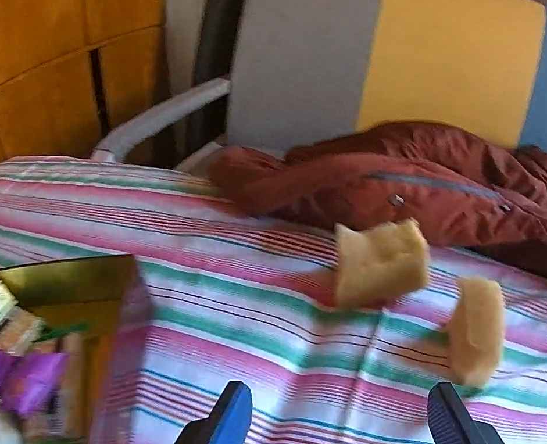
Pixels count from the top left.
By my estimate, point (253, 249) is 33.6 centimeters from the camera.
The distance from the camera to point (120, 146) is 66.5 centimeters.
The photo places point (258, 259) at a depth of 32.8 centimeters.
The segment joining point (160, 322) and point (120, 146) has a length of 50.8 centimeters.
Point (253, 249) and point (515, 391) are 26.0 centimeters apart.
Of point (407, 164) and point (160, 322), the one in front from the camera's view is point (160, 322).
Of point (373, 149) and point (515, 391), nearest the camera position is point (515, 391).
